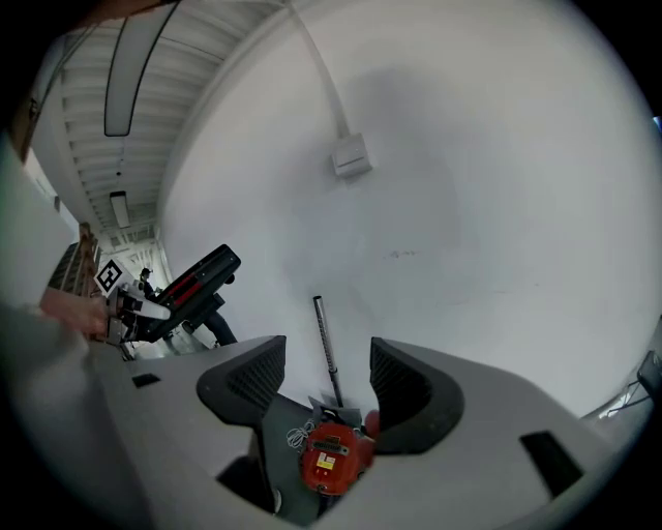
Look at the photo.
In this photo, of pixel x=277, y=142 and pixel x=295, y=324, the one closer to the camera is pixel x=277, y=142.
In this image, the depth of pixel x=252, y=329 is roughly 85.7 centimetres.
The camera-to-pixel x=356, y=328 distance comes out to 49.8 centimetres.
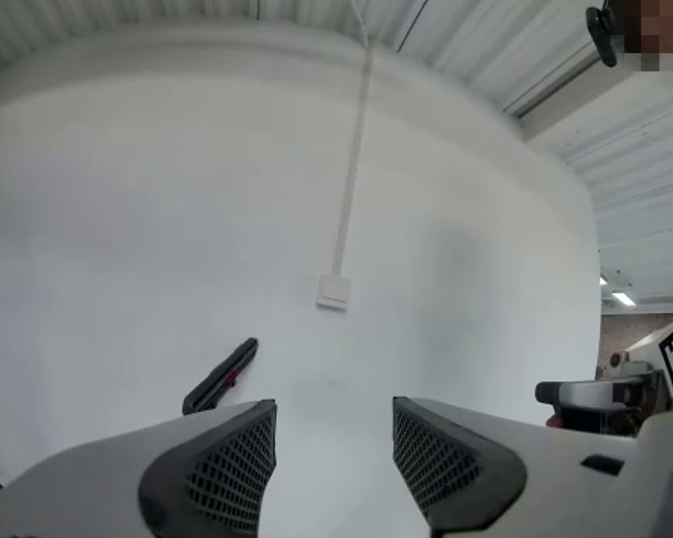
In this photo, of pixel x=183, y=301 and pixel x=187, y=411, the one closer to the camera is pixel x=187, y=411.
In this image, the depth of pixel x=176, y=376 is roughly 51.1 centimetres.
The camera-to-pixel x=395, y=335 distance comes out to 67.0 centimetres.
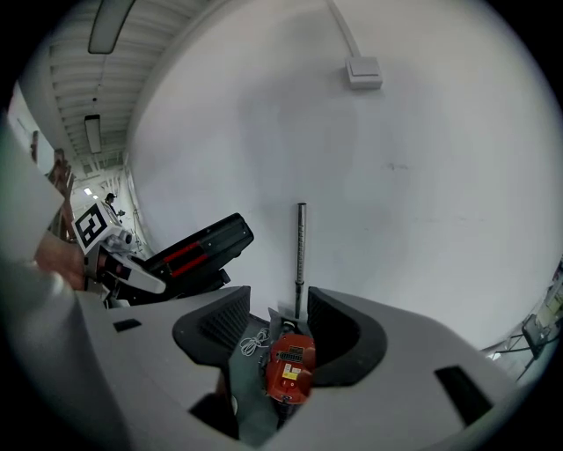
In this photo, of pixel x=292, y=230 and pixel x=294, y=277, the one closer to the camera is pixel x=292, y=230.
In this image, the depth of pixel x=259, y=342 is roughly 76.4 centimetres.
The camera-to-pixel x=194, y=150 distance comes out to 58.8 centimetres.
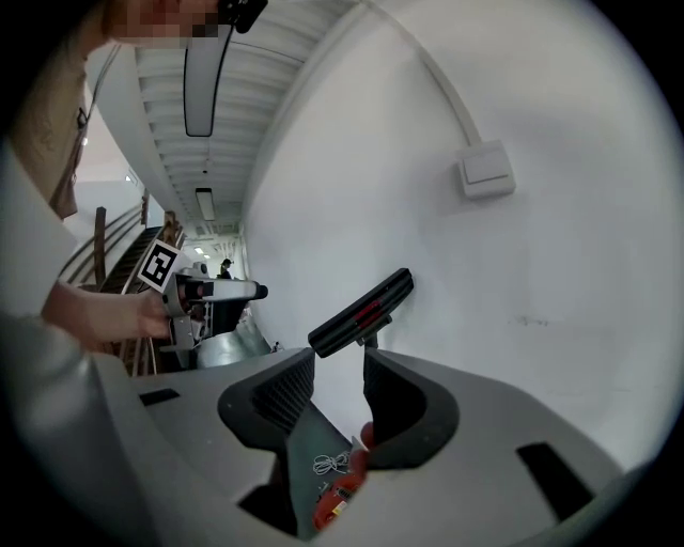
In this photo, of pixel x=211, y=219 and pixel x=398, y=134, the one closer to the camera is pixel x=398, y=134.
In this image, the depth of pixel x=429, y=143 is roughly 27.1 centimetres.
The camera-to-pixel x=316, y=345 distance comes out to 28.8 centimetres.
